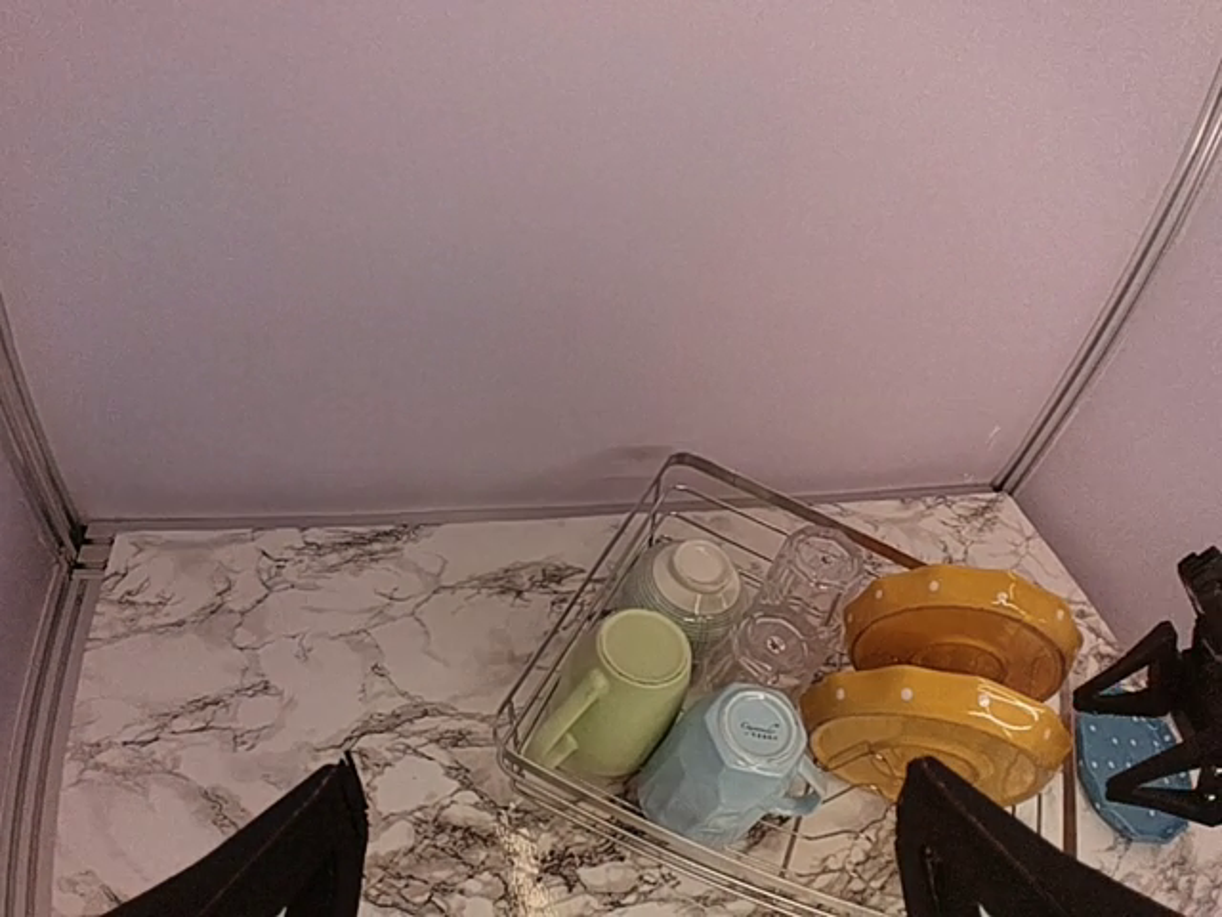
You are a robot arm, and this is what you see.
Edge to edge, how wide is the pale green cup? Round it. 0.07 m
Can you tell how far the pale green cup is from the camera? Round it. 0.35 m
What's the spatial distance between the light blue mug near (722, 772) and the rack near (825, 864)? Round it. 0.18 m
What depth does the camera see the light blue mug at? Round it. 0.31 m
